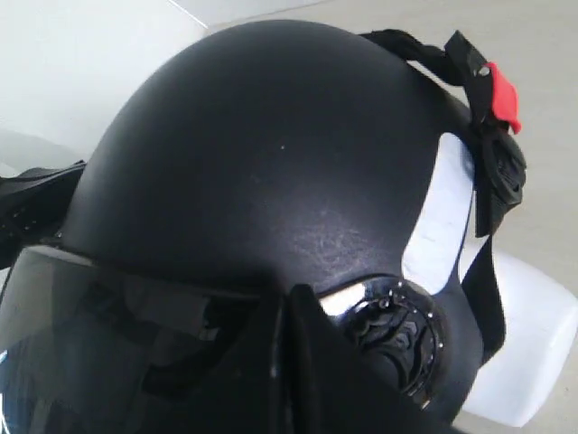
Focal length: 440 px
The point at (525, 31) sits 51.9 cm from the camera.
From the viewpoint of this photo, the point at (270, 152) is 13.3 cm away.
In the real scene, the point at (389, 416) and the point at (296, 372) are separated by 2.4 cm, point to point.
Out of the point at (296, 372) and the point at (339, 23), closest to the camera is the point at (296, 372).
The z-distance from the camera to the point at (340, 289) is 12.5 cm.
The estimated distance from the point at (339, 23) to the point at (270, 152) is 69.4 cm.
